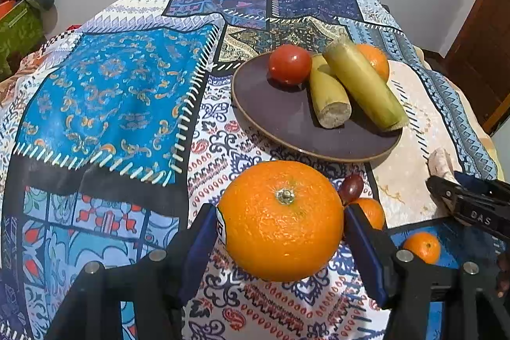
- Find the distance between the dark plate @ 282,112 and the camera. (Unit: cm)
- ~24.5 centimeters.
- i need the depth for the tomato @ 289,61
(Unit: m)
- ~0.252 meters.
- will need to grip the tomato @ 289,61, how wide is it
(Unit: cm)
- ~4.8 centimeters.
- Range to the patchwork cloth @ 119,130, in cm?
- ~18.4 centimeters.
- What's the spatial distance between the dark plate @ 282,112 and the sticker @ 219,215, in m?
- ~0.160 meters.
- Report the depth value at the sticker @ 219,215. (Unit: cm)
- ~10.2 centimeters.
